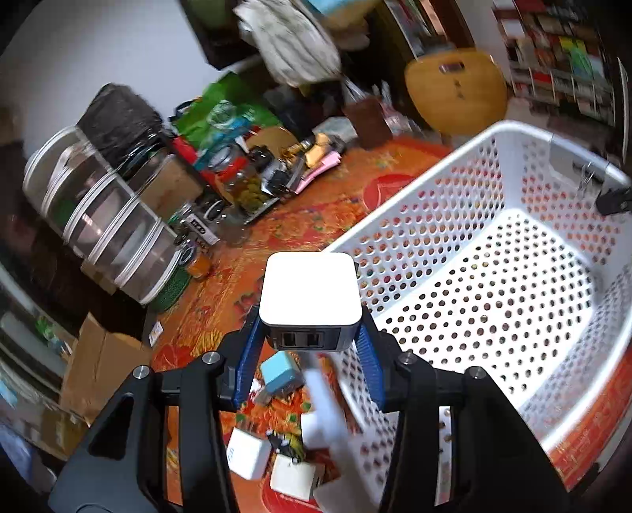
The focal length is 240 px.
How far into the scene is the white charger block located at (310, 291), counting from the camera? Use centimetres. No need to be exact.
Approx. 11 cm.
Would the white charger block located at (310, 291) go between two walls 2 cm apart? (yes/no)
No.
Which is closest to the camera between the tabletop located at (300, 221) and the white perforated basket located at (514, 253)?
The white perforated basket.
